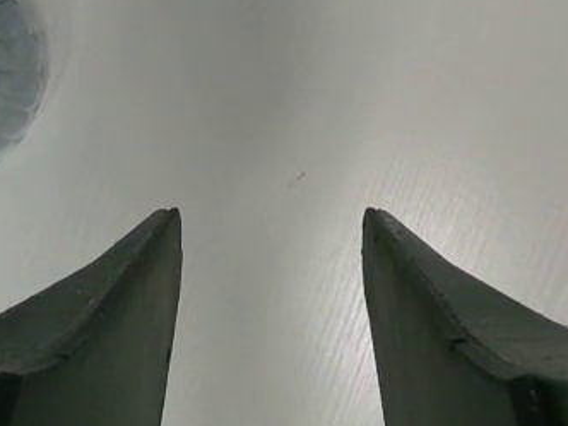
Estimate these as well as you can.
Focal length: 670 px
Taking depth into account, the surface at x=355, y=165 and the surface at x=274, y=303 are 8 cm apart.
The range from the camera to the surface at x=355, y=165 is 33 cm.
Measured point to point, the surface at x=479, y=187 and the surface at x=493, y=228 are 2 cm apart.
Looking through the camera, the surface at x=171, y=201 is about 34 cm away.
The direct distance between the surface at x=180, y=151 and the surface at x=478, y=353 works out to 28 cm.
The surface at x=274, y=303 appears at a camera distance of 35 cm.
